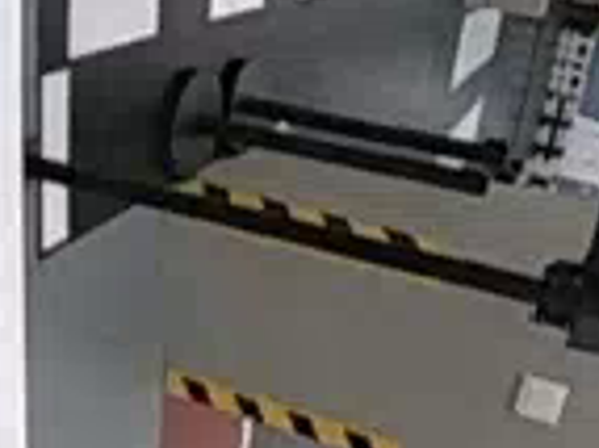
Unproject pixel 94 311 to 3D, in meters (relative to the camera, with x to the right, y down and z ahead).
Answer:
(-0.555, 0.240, 2.426)

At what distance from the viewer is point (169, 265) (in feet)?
9.213

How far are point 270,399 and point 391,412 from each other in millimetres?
395

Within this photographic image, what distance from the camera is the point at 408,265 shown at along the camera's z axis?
5.609 feet

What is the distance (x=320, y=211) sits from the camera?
266.3cm

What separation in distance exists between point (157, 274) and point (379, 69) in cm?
231.7

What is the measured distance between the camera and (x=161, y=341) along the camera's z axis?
2889 millimetres

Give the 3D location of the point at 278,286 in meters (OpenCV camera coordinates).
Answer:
(-0.064, 0.191, 2.696)

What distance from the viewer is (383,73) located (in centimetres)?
478.0

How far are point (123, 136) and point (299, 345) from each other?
83.4 centimetres

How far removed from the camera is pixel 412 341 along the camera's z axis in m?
2.596

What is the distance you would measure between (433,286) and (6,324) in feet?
6.380

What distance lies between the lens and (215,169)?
2.876 metres

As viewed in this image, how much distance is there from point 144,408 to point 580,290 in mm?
1694

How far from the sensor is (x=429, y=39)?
5.715 meters

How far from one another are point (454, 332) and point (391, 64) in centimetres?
266.3

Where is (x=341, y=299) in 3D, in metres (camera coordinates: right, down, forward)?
(0.120, 0.223, 2.637)

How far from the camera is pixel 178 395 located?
2.954 meters
